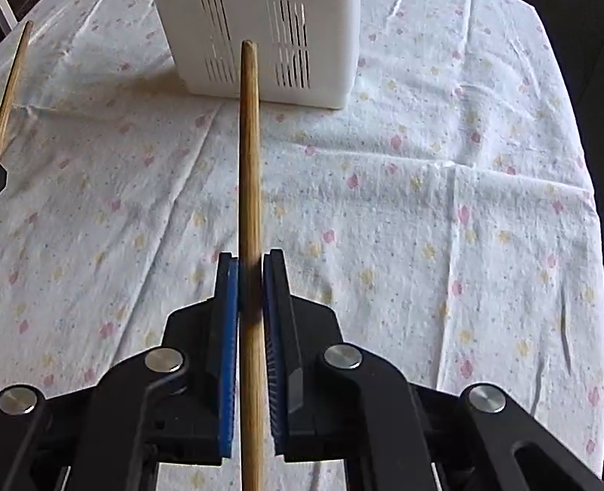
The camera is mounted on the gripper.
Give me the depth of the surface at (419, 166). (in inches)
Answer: Estimated at 12 in.
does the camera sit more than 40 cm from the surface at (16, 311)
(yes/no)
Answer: no
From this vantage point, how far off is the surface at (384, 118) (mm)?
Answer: Roughly 326 mm.
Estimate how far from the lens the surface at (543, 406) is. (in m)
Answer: Its depth is about 0.22 m.
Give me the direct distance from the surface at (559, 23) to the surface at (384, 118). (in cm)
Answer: It's about 66 cm.
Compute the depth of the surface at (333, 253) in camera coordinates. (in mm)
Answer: Somewhere near 277 mm.
